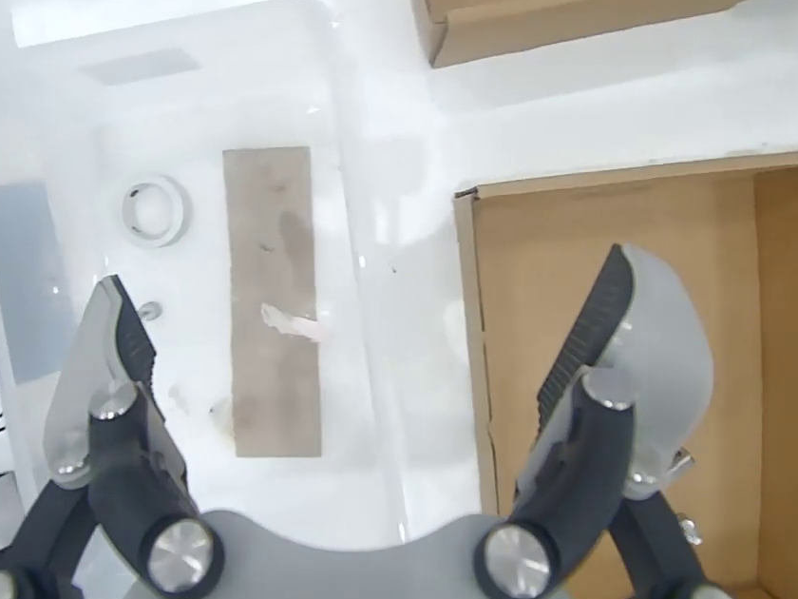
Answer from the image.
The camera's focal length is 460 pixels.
Operator: To be horizontally centred in the wrist-camera photo, does the cardboard strip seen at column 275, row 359 need to move right or left?
Robot: right
Operator: Is the cardboard strip narrow enough to fit between the fingers when they open to 13 centimetres?
Robot: Yes.
